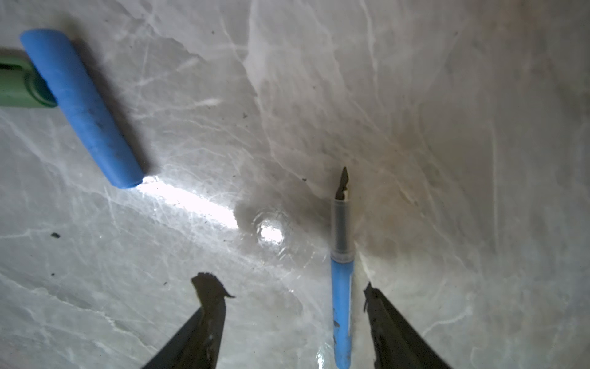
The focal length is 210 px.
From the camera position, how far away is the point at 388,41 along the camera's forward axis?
8.2 cm

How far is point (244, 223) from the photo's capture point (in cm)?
10.8

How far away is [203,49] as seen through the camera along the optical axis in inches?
3.27

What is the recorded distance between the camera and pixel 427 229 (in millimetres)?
109

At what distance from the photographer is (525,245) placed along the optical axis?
112mm

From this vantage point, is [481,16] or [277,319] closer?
[481,16]

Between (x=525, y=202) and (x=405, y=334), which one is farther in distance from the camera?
(x=525, y=202)

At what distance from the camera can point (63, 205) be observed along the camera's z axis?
105 mm

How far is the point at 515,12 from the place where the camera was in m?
0.079

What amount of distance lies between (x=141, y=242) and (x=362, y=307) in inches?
5.18

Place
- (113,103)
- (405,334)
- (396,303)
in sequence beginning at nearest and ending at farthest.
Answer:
(405,334) → (113,103) → (396,303)

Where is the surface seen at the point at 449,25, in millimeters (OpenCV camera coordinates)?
(60, -57, 80)

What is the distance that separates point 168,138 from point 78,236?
76 mm

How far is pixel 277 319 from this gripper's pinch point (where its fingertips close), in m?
0.047

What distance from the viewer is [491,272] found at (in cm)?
11.8

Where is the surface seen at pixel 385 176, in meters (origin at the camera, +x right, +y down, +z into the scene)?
(0.044, -0.003, 0.100)

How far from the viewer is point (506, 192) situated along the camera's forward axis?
4.03 inches

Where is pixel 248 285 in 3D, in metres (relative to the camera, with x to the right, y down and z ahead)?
(-0.027, 0.056, 0.121)

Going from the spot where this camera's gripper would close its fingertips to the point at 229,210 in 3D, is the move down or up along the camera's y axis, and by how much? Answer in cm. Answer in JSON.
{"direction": "up", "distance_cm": 3.8}

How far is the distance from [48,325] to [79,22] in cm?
16.8

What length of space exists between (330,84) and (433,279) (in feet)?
0.381

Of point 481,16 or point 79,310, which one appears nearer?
point 481,16

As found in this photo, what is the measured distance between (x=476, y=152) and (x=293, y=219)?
3.59 inches

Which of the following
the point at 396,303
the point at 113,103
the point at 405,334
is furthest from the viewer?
the point at 396,303

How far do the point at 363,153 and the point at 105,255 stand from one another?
146mm

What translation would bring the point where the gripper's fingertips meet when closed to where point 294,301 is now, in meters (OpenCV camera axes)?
(0.001, 0.016, 0.031)

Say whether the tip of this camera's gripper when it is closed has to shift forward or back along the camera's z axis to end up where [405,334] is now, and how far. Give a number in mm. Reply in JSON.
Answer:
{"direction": "back", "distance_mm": 26}
